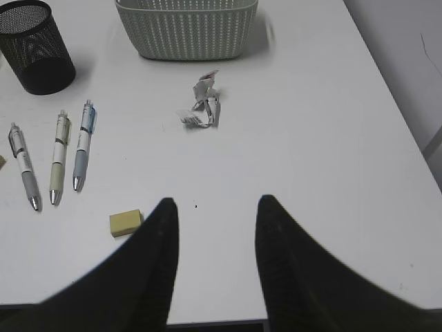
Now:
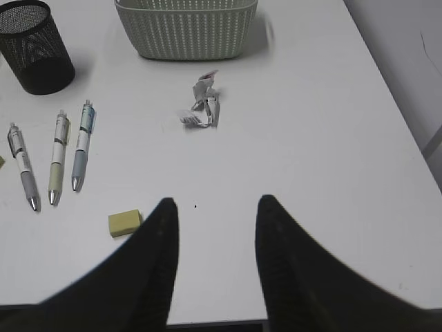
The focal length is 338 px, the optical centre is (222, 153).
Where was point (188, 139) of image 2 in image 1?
[188, 139]
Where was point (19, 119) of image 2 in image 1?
[20, 119]
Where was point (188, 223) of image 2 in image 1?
[189, 222]
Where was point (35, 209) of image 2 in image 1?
[36, 208]
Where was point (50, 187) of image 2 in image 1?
[51, 186]
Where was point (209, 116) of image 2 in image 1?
[210, 116]
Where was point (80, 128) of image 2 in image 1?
[81, 128]
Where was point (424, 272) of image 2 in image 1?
[424, 272]
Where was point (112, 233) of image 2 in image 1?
[113, 233]
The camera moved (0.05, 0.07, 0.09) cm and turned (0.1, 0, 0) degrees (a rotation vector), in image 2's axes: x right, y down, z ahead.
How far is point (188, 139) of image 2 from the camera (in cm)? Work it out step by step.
In image 1: (188, 139)
Lens distortion: small
Without the rotation = (188, 139) rotated by (-0.1, 0, 0) degrees = (188, 140)
Shift in y = 140 - 139 = 1 px, too small to triangulate
Depth by eye ~ 43.5 cm
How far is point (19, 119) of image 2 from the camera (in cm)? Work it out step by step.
In image 1: (20, 119)
Lens distortion: small
Without the rotation = (20, 119) rotated by (-0.1, 0, 0) degrees = (20, 120)
Shift in x = 20 - 19 = 1 px, too small to triangulate
Depth by eye ~ 45.9 cm
